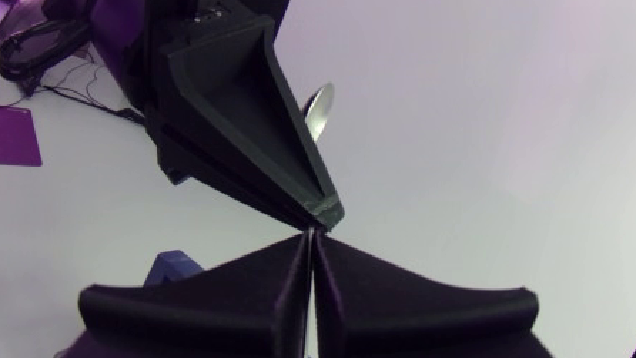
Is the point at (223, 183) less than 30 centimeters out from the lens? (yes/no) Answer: yes
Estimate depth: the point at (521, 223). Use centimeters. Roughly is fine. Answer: about 56 centimeters
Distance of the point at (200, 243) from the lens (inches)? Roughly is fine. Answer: about 21 inches
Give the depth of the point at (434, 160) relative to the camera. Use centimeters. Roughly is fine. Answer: about 65 centimeters
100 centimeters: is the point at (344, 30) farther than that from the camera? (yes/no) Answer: no
